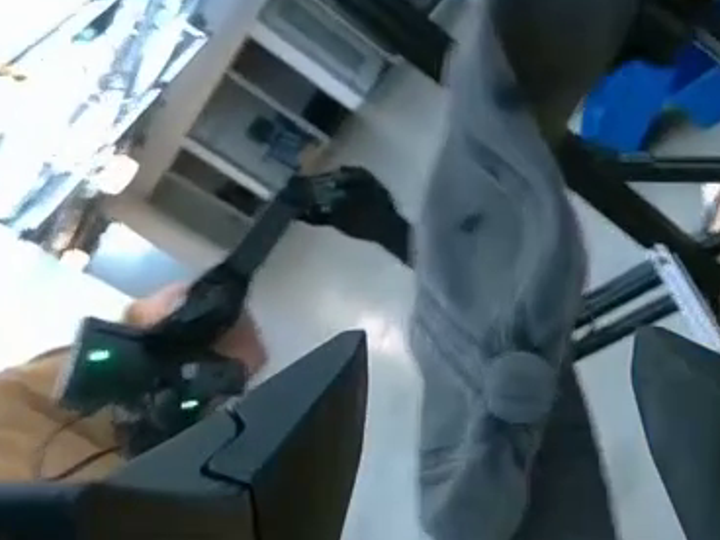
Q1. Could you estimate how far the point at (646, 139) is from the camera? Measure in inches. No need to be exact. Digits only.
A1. 98

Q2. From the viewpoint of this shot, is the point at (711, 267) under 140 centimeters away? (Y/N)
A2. Y

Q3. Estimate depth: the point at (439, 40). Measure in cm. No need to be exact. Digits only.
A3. 57

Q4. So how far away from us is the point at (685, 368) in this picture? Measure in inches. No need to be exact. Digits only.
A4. 3

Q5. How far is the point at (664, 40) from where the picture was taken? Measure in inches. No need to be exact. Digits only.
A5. 9

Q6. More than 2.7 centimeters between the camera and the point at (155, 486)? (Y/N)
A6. Y

